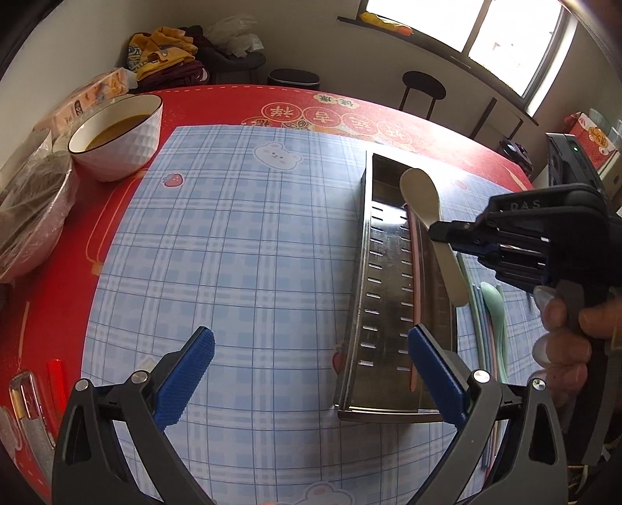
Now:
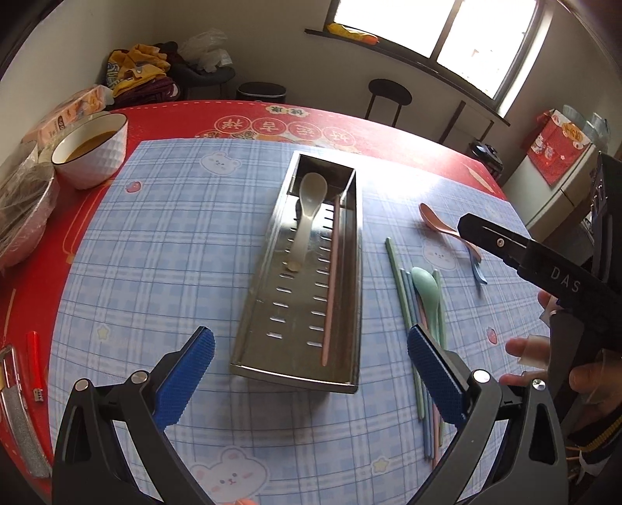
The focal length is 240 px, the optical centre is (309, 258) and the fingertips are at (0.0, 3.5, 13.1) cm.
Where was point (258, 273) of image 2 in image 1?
[355, 292]
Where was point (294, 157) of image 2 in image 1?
[367, 156]
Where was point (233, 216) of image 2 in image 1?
[305, 222]
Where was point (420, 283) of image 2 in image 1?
[489, 299]
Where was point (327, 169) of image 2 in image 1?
[401, 171]
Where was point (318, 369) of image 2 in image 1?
[407, 396]
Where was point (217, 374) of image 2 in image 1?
[304, 411]
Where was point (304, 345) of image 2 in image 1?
[395, 371]
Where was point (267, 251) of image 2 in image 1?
[361, 266]
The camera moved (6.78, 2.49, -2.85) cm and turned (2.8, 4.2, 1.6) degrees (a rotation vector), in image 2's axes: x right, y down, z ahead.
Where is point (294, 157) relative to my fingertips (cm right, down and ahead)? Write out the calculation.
Same point in image 1: (367, 156)
Lens distortion: too large to triangulate
Estimated depth ~ 30.2 cm
Right of the camera ~ -2.0 cm
Down from the camera ~ -13.6 cm
From the fingertips = (right, down, depth) - fingertips = (-2.0, -13.6, 30.2) - (0.0, 3.5, 13.1) = (-2.0, -17.1, 17.1) cm
If I closed now, would that point be between the fingertips? no
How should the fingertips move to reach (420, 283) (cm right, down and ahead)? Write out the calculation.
Same point in image 1: (489, 299)
Lens distortion: too large to triangulate
Estimated depth ~ 26.4 cm
Right of the camera ~ 13.3 cm
Down from the camera ~ 3.1 cm
From the fingertips = (right, down, depth) - fingertips = (13.3, 3.1, 26.4) - (0.0, 3.5, 13.1) = (13.3, -0.4, 13.3) cm
If I closed now, would that point be between the fingertips? no
